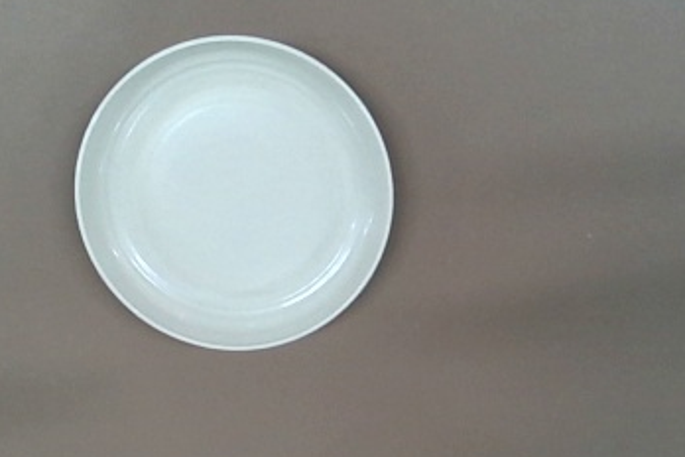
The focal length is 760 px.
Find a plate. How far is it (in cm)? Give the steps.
Pixel: (237, 170)
Opposite edges: (75, 193), (392, 193)
Size in the image = 392 - 75 = 317 px
True size: about 19.8 cm
Distance from the camera = focal length * true size / size in the image = 760 * 19.8 / 317 = 47.5 cm
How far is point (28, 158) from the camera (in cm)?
49.2
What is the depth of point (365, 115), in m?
0.459
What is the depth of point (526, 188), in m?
0.495
